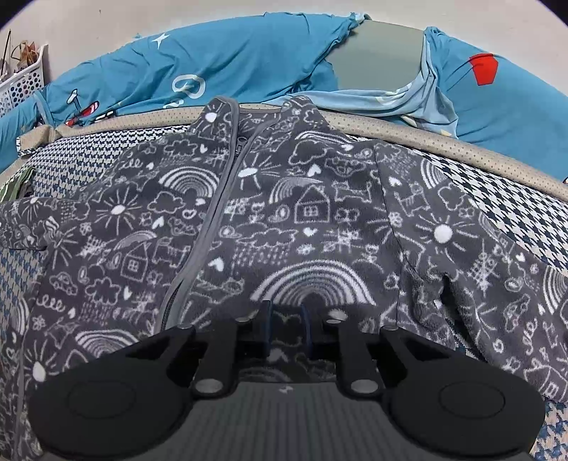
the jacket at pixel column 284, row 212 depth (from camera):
23.1 centimetres
